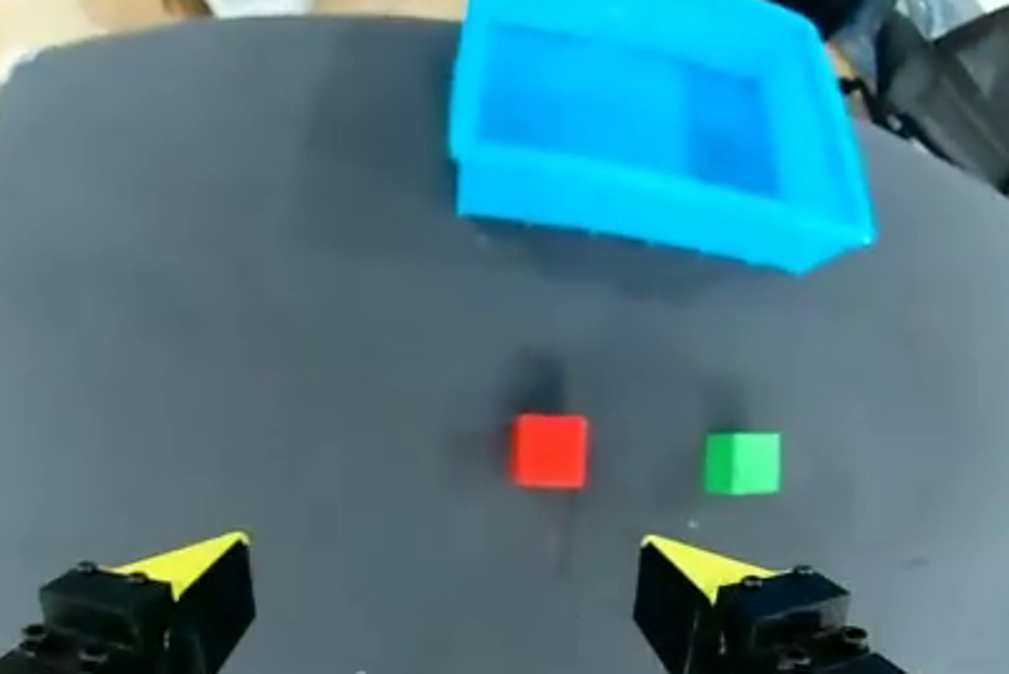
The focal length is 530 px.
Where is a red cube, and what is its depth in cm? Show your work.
Pixel: (548, 450)
Edge pixels: (510, 451), (589, 451)
Apparent span = 589 - 510 = 79 px
Actual span ≈ 3.6 cm
Distance = focal length × actual span / apparent span = 530 × 3.6 / 79 = 24.2 cm
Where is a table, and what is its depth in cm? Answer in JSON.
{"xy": [248, 311], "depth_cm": 26.5}
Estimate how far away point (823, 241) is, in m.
0.225
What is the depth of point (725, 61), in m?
0.298
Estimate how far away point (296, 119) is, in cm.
29.2
